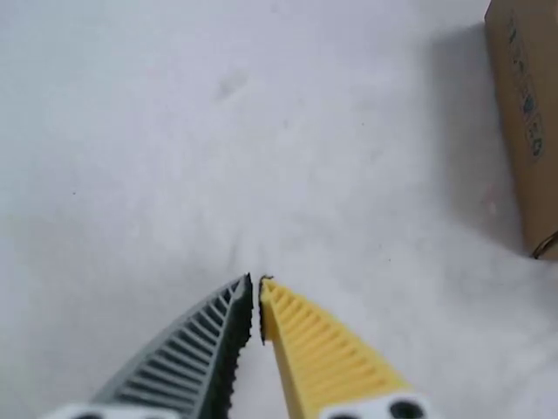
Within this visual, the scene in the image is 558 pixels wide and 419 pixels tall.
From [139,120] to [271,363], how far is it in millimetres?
152

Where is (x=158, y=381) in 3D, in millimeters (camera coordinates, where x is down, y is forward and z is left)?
(36, 83, 26)

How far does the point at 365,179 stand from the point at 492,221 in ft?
0.20

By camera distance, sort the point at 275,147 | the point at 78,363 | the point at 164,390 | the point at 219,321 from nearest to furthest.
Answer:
the point at 164,390, the point at 219,321, the point at 78,363, the point at 275,147

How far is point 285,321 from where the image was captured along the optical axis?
108 mm

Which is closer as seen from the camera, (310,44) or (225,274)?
(225,274)

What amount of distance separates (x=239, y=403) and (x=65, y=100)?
0.644 ft

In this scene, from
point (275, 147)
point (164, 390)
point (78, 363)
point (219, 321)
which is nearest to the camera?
point (164, 390)

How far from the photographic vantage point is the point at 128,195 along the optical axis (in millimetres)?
201

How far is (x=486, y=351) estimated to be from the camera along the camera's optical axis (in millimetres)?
161

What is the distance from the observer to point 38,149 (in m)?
0.22

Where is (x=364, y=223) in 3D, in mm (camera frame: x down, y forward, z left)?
(6, 190, -41)

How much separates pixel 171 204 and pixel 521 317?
167 mm

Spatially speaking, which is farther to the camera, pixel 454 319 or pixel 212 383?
pixel 454 319

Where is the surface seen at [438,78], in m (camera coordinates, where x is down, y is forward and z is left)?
(-0.078, 0.231, -0.093)

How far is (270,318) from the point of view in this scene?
0.12m

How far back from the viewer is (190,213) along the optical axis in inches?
7.69

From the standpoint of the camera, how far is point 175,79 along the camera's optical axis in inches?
9.42

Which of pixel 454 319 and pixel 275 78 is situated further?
pixel 275 78

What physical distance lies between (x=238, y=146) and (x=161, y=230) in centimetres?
6.1

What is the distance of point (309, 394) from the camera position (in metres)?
0.08

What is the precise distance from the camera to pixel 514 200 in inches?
7.50

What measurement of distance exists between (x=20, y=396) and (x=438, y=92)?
25.2 centimetres
